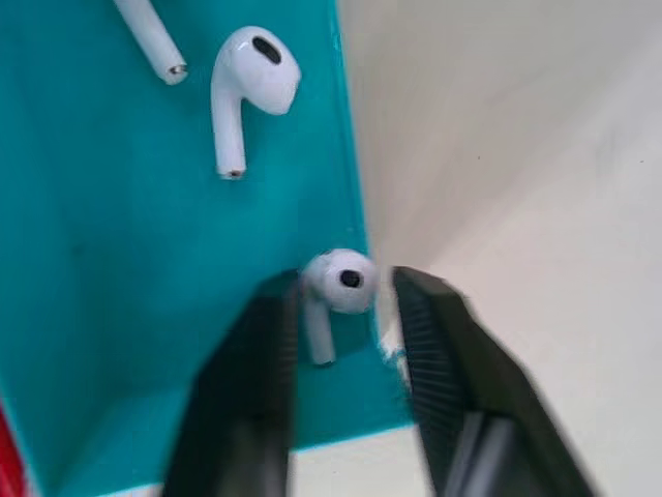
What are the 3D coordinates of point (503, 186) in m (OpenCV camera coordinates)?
(0.058, -0.020, 0.133)

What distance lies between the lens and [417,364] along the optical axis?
0.083 meters

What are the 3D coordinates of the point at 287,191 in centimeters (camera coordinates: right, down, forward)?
(-1.1, -1.6, 11.8)

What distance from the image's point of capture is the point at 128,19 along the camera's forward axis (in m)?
0.099

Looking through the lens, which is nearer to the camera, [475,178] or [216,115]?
[216,115]

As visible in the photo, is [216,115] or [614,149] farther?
[614,149]

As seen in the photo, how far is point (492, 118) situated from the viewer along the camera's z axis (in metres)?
0.128

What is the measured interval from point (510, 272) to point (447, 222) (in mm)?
30

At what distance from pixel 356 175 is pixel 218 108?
0.042 m

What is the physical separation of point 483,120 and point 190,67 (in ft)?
0.289

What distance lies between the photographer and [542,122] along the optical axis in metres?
0.130

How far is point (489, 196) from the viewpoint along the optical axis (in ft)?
0.437

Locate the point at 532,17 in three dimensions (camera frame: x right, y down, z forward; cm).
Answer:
(6.3, -7.0, 12.3)

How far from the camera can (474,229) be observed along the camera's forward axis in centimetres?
13.5

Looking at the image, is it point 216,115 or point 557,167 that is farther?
point 557,167

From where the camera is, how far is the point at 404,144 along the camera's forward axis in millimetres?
124

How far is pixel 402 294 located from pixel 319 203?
0.042m

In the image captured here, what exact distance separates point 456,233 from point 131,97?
0.104 meters

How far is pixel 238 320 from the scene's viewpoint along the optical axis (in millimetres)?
74

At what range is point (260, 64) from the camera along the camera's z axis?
3.47 inches
